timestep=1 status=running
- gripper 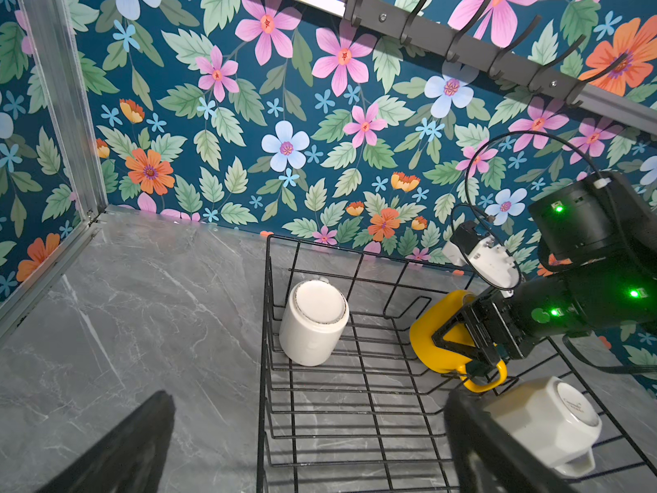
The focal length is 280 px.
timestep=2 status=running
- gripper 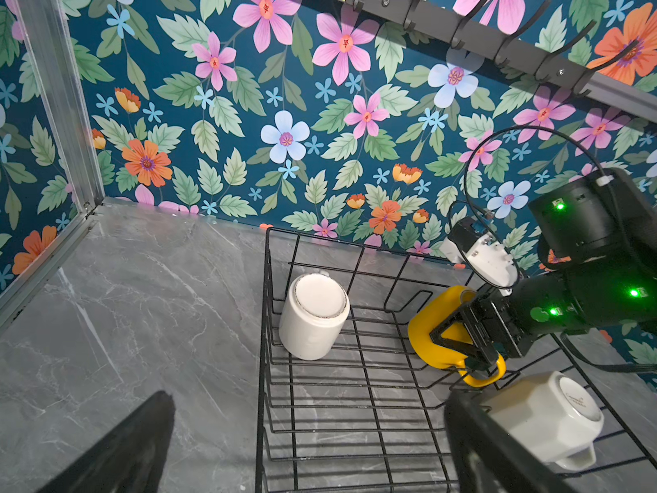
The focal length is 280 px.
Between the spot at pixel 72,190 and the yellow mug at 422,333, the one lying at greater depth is the spot at pixel 72,190.
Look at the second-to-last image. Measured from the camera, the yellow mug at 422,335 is 397 mm away.
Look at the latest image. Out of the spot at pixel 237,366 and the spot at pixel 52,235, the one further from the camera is the spot at pixel 52,235.
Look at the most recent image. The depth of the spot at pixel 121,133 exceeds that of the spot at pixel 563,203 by 200 mm.
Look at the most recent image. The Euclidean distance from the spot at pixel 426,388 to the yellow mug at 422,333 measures 98 mm.
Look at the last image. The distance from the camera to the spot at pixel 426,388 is 424 mm.
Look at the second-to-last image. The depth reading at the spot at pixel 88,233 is 451 mm.
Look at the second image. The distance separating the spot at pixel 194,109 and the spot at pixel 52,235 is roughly 316 mm.
